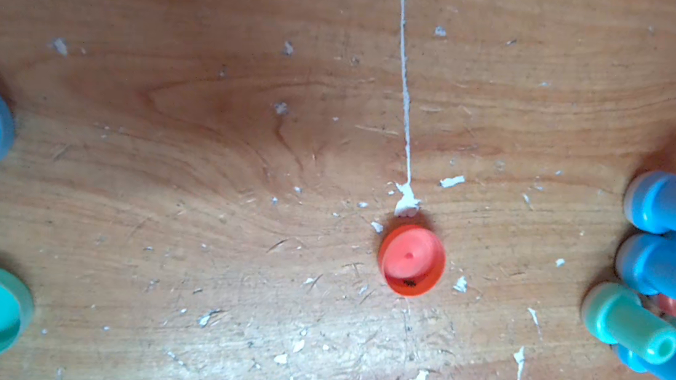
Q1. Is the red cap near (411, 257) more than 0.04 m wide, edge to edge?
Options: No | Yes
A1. No

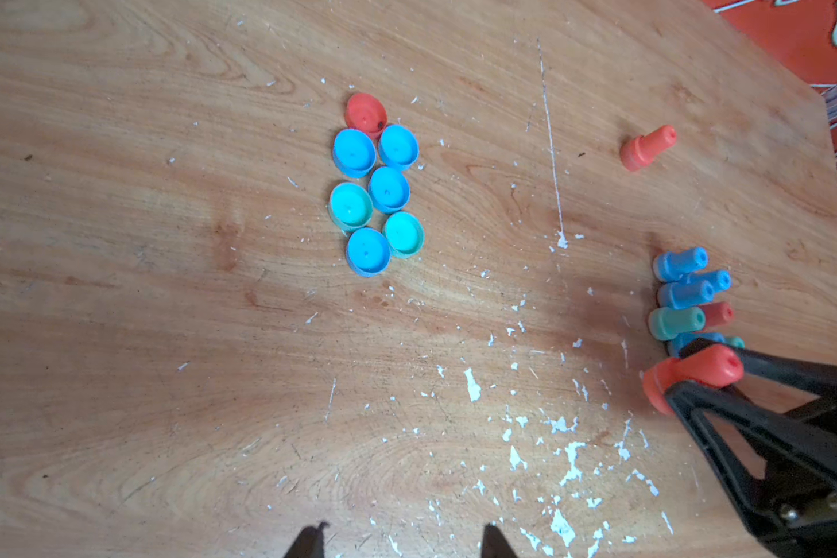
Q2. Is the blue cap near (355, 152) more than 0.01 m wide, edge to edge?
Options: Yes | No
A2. Yes

